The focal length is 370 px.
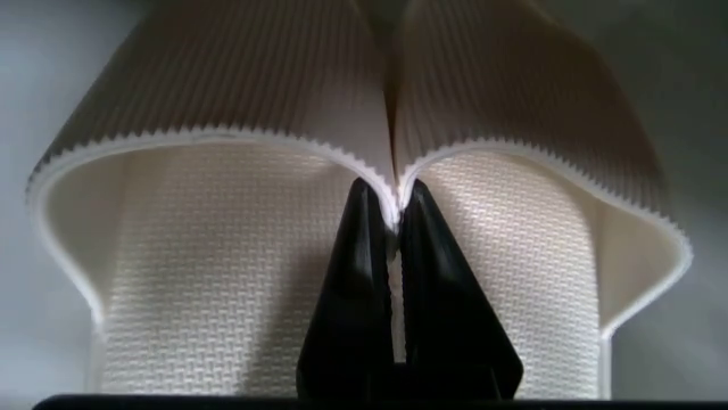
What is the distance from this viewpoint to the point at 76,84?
0.186 m

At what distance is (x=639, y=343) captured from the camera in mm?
329

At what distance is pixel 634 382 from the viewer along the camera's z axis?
342mm
